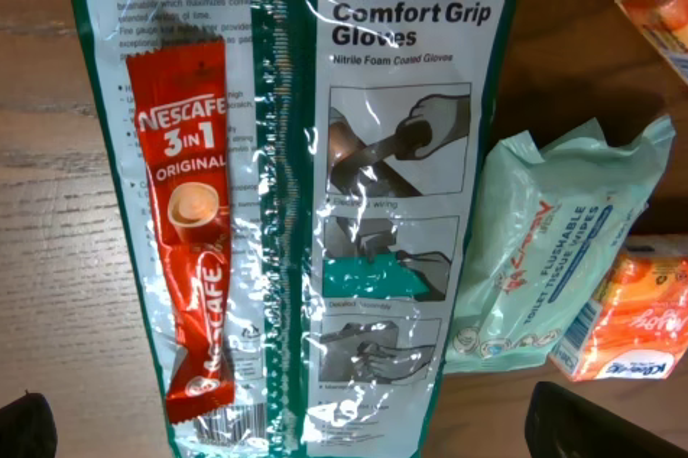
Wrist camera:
Question: Quick check: the green glove packet at [379, 217] or the orange tissue pack at [652, 312], which is closer to the claw?
Answer: the green glove packet

Question: Quick check: the red Nescafe sachet at [190, 230] or the pale green wipes pack at [552, 247], which is closer to the claw?
Answer: the red Nescafe sachet

Question: Please estimate how far the barcode at [242, 424] lies ahead of the gripper tips along its pointing axis. Measure in inches.
Answer: roughly 4.2 in

Question: Tell me the sideways offset of the barcode at [242, 424] relative to the end effector. Measure in inches.
Answer: 0.8 in to the left

